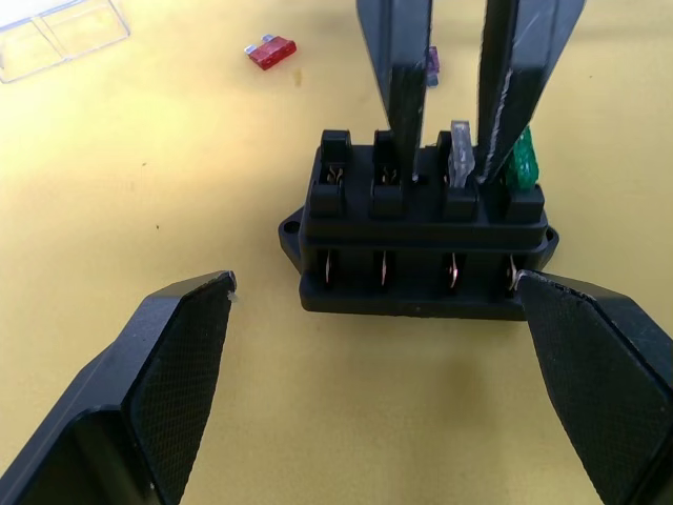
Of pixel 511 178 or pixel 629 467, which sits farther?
pixel 511 178

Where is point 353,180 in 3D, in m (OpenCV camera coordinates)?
(0.004, -0.019, 0.111)

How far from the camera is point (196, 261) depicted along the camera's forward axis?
13.4 centimetres

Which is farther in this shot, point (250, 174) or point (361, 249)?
point (250, 174)

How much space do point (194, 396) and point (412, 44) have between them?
8.3 cm

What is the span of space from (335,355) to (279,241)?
0.141 feet

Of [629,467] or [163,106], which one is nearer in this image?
[629,467]

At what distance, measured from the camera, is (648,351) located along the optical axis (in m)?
0.06

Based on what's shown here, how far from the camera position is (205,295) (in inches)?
3.35

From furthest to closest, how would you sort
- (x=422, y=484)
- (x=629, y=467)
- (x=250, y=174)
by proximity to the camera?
1. (x=250, y=174)
2. (x=422, y=484)
3. (x=629, y=467)

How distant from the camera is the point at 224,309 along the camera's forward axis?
0.10 metres

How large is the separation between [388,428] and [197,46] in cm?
18.7

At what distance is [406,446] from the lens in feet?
0.33

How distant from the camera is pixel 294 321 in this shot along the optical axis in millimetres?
122

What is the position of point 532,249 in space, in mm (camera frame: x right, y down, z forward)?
(48, 0, 101)

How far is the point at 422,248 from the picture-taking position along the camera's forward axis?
0.10 meters

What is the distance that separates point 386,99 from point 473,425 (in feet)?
0.27

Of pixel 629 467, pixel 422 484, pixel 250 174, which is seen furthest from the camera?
pixel 250 174

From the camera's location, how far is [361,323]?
0.391ft

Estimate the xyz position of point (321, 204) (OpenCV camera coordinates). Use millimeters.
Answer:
(-4, -11, 104)

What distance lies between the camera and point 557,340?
0.268 feet

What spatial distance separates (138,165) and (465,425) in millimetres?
145

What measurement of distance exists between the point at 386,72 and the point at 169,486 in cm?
9.0
